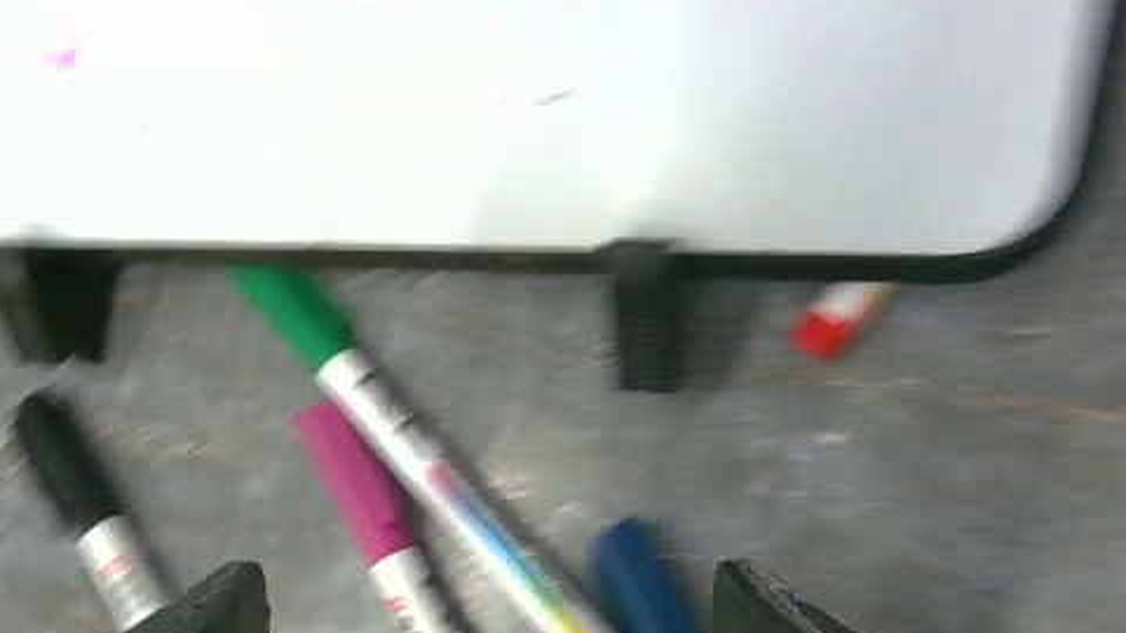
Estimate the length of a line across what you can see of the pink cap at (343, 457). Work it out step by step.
Real size ≈ 4.0 cm
Edge pixels: (315, 406), (396, 552)
Apparent size = sqrt((396 - 315)^2 + (552 - 406)^2) = 167 px
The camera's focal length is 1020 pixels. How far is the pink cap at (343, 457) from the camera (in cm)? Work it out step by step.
Distance = focal length * real size / apparent size = 1020 * 4.0 / 167 = 24.4 cm
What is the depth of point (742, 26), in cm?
16.0
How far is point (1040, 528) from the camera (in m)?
0.188
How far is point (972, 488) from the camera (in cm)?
19.3
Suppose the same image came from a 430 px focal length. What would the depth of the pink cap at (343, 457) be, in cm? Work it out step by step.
Distance = focal length * real size / apparent size = 430 * 4.0 / 167 = 10.3 cm
